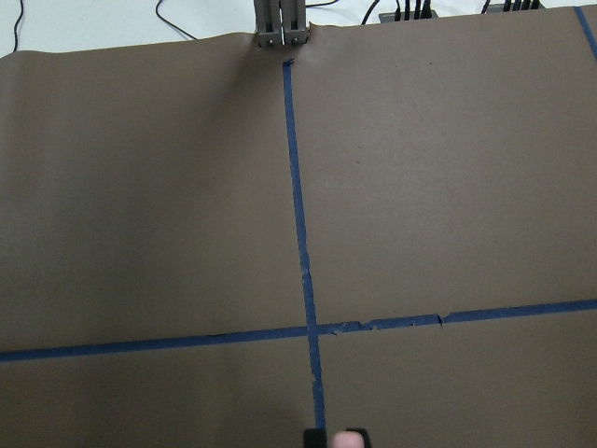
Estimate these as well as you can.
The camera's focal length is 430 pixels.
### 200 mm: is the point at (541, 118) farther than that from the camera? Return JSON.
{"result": true}

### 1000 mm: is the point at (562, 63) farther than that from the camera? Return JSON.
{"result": false}

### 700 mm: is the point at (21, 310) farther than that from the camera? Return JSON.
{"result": false}

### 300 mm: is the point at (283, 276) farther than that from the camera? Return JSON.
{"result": true}

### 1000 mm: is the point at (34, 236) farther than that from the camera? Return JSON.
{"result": false}

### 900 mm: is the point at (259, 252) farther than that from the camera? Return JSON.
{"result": false}

